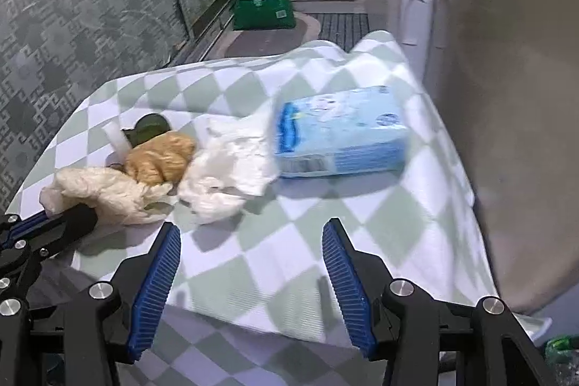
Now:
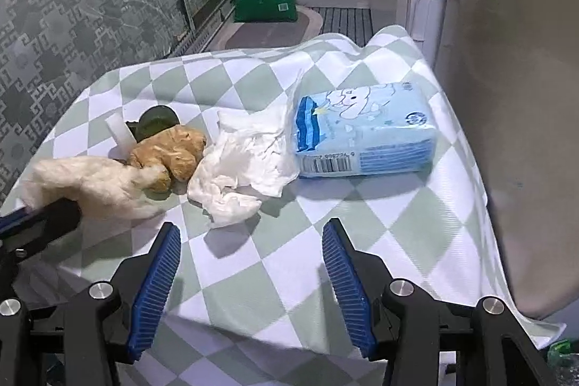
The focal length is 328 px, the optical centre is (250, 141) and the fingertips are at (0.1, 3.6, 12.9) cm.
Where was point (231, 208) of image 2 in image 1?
[214, 206]
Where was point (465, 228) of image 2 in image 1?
[437, 223]
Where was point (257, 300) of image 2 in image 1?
[237, 289]
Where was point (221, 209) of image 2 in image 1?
[207, 207]
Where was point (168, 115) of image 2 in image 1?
[161, 122]
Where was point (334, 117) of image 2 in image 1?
[312, 121]
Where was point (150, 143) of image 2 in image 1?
[144, 149]
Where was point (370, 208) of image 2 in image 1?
[347, 205]
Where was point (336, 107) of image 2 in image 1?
[315, 111]
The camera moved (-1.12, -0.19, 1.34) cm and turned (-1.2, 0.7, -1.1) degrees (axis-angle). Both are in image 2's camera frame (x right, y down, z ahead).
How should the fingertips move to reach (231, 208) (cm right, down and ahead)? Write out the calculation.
Match in image 1: (214, 206)
Lens distortion: small
Corrected for the turn = (214, 206) rotated by (1.2, -0.7, 1.1) degrees = (209, 198)
Shift in x = 209 - 231 = -22 px
Pixels from centre = 209 - 250 = -41 px
Depth = (focal length * move right - pixels from centre * move ahead) / shift = (328 * (-1.12) - (-41) * 1.34) / (-22) = (-367.36 - (-54.94)) / (-22) = -312.42 / (-22) = 14.2 cm
Right of the camera = (x - centre x) * depth / focal length = (231 - 250) * 14.2 / 328 = -0.8 cm
Down from the camera = (y - centre y) * depth / focal length = (208 - 141) * 14.2 / 328 = 2.9 cm
Offset = (right, down, depth) - fingertips = (-0.8, 2.9, 14.2) - (0.1, 3.6, 12.9) = (-0.9, -0.7, 1.3) cm
If I closed now, would that point be between the fingertips? maybe
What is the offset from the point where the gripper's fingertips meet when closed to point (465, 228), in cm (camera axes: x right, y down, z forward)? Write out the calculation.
Match in image 1: (437, 223)
Lens distortion: too large to triangulate
Depth by eye ≈ 11.9 cm
Right of the camera ≈ 9.5 cm
Down from the camera ≈ 3.8 cm
Offset = (right, down, depth) - fingertips = (9.5, 3.8, 11.9) - (0.1, 3.6, 12.9) = (9.4, 0.2, -1.0) cm
If I closed now, would that point be between the fingertips? no
